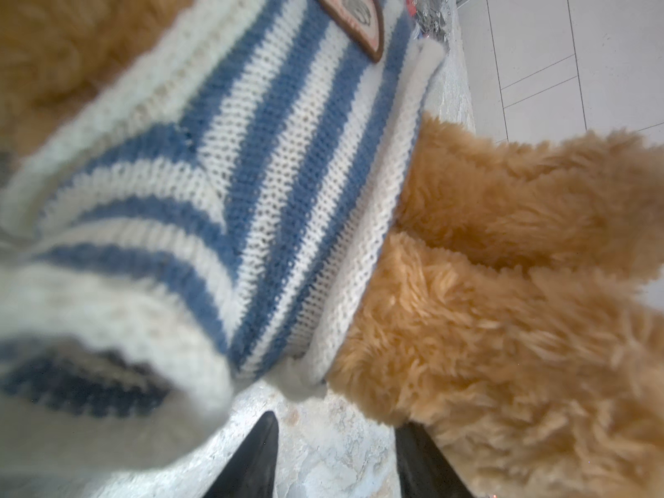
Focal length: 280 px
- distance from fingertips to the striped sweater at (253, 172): 79 millimeters
